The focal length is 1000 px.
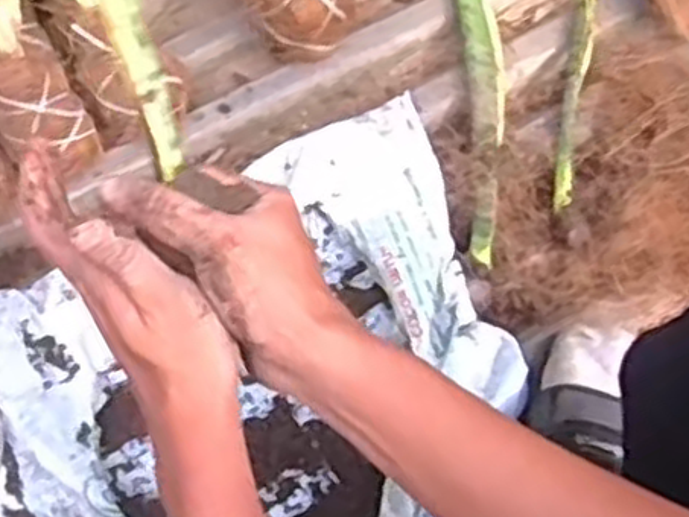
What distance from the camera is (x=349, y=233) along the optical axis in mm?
803

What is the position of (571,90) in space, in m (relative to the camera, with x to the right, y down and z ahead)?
(0.197, -0.148, 0.875)

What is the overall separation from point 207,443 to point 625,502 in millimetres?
180

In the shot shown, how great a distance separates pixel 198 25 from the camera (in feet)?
3.007

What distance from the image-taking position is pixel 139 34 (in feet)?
1.433

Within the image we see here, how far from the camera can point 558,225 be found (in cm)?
80.4

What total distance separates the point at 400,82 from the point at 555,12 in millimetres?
154

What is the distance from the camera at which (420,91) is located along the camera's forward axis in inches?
34.98

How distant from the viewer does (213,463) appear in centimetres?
45.1

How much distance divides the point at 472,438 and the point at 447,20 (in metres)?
0.558

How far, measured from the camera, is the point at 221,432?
0.456 m

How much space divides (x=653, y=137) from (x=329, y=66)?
0.930 feet

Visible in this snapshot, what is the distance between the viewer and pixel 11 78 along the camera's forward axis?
801 millimetres

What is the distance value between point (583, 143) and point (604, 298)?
138mm

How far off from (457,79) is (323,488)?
37.7cm

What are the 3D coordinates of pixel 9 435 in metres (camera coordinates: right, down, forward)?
(-0.246, 0.129, 0.734)

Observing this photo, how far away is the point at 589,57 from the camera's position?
2.892 feet

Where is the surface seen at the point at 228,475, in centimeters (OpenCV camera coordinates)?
(-5.2, 9.7, 45.2)
